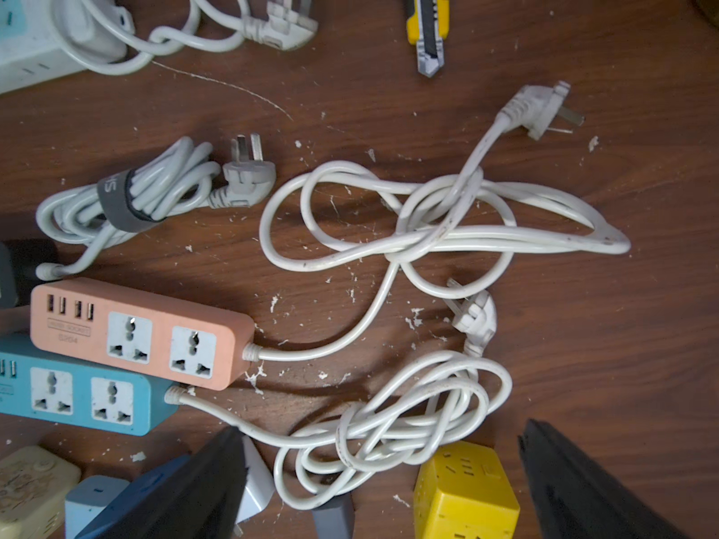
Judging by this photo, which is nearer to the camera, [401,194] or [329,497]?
[401,194]

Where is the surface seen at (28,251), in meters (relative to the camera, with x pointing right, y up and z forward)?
(-0.266, 0.014, 0.251)

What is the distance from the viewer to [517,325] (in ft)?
0.807

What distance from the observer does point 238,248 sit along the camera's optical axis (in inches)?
10.08

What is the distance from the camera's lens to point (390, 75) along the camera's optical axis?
23.5cm

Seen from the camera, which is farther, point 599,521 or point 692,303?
point 692,303

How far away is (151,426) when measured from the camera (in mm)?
247

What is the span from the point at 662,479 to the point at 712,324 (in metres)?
0.130

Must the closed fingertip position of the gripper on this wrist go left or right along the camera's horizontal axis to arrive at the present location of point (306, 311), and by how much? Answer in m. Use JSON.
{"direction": "left", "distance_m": 0.048}

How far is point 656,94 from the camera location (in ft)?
0.734

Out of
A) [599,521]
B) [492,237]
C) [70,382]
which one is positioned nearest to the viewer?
[599,521]

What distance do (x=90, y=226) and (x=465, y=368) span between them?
12.03 inches

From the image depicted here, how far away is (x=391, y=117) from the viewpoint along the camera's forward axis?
0.237 meters

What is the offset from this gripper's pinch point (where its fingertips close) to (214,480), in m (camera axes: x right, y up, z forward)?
(-0.042, 0.000, -0.015)

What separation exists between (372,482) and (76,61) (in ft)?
1.288

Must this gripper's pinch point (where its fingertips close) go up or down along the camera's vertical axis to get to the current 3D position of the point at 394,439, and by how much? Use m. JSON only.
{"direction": "down", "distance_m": 0.074}

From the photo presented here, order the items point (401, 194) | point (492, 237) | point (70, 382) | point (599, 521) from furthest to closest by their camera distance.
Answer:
point (70, 382) → point (401, 194) → point (492, 237) → point (599, 521)

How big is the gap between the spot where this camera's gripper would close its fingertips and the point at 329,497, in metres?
0.197

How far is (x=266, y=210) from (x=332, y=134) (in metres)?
0.076

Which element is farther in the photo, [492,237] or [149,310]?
[149,310]

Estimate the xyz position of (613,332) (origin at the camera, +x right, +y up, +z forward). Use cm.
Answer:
(20.9, -4.8, 24.1)

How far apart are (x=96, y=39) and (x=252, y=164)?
0.442ft

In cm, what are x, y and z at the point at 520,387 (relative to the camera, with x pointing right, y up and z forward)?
(13.6, -9.3, 25.0)

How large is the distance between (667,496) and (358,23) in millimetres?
447

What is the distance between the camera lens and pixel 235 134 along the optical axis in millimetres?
247

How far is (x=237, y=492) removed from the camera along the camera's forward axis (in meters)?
0.092

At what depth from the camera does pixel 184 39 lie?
0.228m
